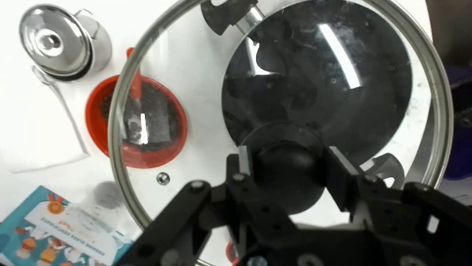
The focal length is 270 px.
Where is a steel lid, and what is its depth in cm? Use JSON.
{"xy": [53, 34], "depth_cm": 35.6}
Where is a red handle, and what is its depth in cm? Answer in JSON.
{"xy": [136, 81], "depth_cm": 19.6}
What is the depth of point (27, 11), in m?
0.352
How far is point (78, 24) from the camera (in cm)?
36.4
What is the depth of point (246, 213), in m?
0.099
